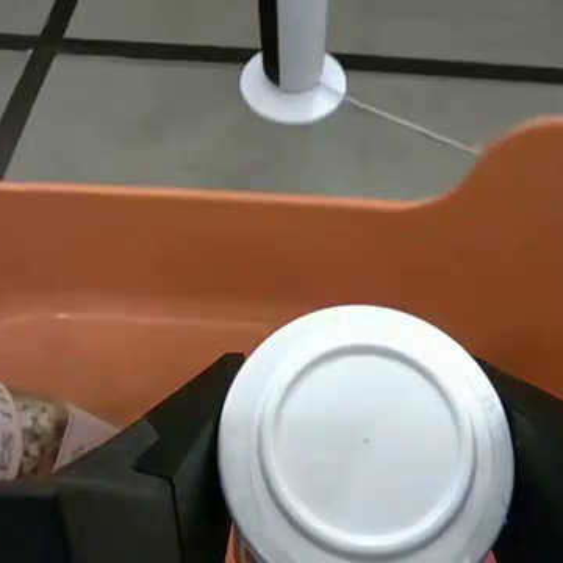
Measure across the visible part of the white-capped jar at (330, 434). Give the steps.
Physical span ≈ 4.6 cm
Edges: (219, 434), (510, 434)
Apparent span = 510 - 219 = 291 px
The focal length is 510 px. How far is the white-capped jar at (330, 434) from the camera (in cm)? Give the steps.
Depth = focal length × physical span / apparent span = 510 × 4.6 / 291 = 8.1 cm
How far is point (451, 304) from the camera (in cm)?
20.1
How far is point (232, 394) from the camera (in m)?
0.080
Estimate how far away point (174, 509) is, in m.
0.064
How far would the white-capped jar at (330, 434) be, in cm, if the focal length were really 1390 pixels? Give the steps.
Depth = focal length × physical span / apparent span = 1390 × 4.6 / 291 = 22.0 cm
